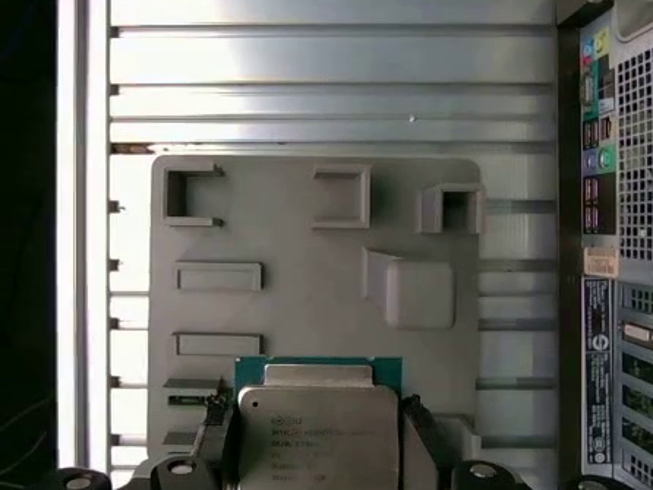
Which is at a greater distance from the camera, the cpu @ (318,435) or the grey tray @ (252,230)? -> The grey tray.
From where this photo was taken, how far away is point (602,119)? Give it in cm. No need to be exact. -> Around 36 centimetres.
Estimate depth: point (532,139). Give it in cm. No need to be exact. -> Around 40 centimetres.
